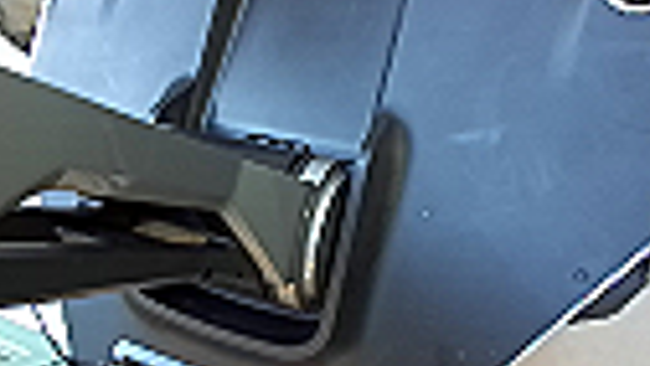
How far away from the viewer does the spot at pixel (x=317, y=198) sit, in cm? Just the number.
34.4

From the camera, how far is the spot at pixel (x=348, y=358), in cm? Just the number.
39.1

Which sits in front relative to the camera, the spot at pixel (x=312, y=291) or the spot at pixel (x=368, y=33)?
spot at pixel (x=312, y=291)

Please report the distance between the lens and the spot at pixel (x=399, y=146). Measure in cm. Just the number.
40.1

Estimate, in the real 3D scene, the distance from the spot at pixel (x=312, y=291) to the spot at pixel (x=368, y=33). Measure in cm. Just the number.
24.4

